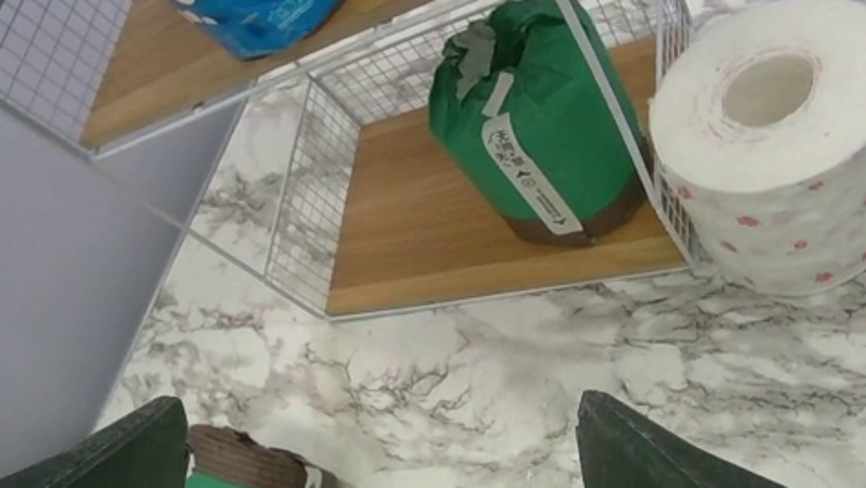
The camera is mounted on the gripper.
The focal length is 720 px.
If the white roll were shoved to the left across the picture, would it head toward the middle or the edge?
the middle

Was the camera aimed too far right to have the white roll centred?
no

